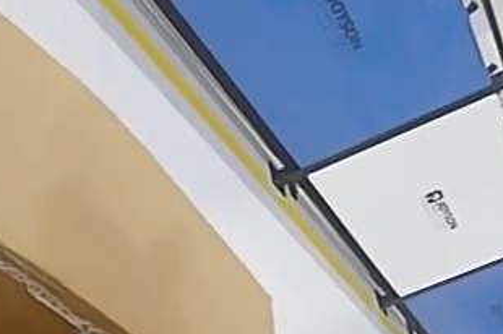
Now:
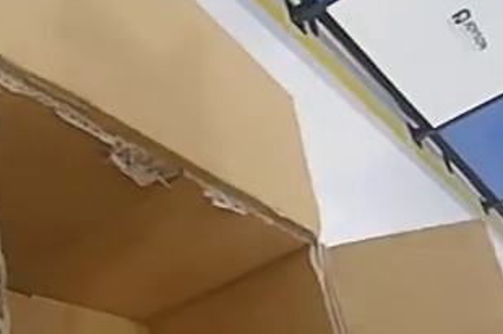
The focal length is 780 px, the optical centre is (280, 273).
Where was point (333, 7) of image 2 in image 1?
[314, 175]
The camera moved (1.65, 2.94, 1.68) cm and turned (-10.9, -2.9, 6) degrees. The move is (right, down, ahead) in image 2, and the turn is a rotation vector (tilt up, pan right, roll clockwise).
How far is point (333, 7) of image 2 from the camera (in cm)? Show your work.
Match in image 1: (314, 175)
Lens distortion: small
With the camera's turn undone = (314, 175) rotated by (10.9, 2.9, -6) degrees = (337, 13)
Shift in y = 13 − 7 = 6 px, too small to triangulate
Estimated depth ≈ 336.7 cm
